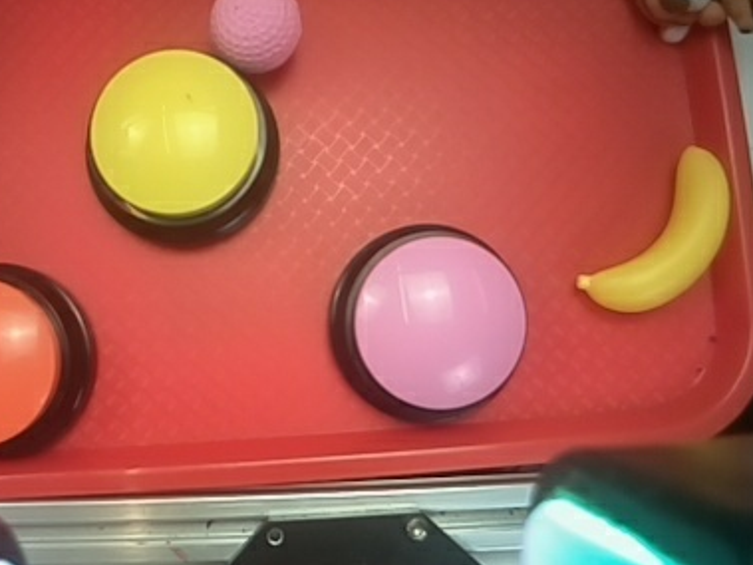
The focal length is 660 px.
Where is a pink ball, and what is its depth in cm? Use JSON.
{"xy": [259, 24], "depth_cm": 27.9}
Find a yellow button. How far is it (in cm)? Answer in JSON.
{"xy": [179, 138], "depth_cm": 27.1}
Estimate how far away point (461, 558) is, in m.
0.281
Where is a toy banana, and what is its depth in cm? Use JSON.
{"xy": [664, 243], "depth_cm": 28.7}
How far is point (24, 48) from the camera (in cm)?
31.1
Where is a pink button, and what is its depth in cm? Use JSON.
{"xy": [440, 319], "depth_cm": 27.2}
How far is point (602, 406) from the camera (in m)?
0.298
